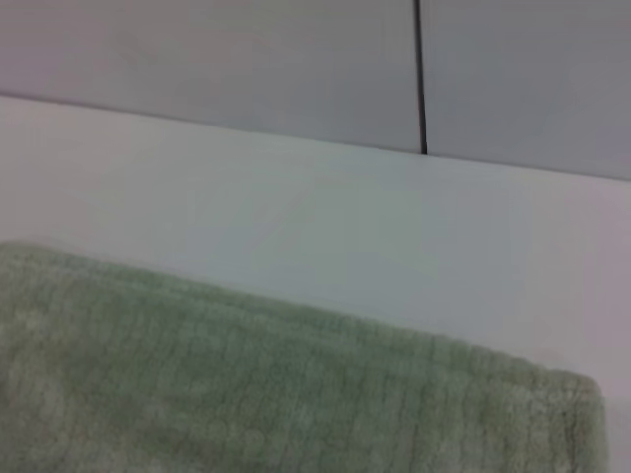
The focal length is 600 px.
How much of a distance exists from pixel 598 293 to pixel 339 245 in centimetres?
12.7

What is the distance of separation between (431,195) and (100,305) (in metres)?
0.19

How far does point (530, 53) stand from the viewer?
0.914 feet

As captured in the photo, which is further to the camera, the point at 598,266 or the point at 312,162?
the point at 312,162

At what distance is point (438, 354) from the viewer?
0.868 ft

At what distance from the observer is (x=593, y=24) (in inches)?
10.14

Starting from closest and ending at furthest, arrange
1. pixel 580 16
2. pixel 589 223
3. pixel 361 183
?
1. pixel 580 16
2. pixel 589 223
3. pixel 361 183

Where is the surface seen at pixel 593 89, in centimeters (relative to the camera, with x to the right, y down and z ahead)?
(12.6, -7.0, 28.2)

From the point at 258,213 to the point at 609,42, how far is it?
195 mm

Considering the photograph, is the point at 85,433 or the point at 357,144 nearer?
the point at 85,433

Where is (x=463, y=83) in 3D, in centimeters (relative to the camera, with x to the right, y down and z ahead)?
(7.2, -7.8, 30.4)

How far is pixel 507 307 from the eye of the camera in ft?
0.92

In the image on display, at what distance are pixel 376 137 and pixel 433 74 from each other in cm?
6.0

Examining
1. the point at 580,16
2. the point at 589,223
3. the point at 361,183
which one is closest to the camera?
the point at 580,16

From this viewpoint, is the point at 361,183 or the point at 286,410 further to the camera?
the point at 361,183

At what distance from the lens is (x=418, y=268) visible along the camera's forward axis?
30.1cm

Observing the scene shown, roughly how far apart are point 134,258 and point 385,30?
0.18 m

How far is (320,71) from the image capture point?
331 mm

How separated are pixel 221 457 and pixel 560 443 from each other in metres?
0.14

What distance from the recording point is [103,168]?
392 millimetres

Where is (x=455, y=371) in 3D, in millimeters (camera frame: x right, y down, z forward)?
(57, 58, 258)

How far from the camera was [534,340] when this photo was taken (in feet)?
0.87

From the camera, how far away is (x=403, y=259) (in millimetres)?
306
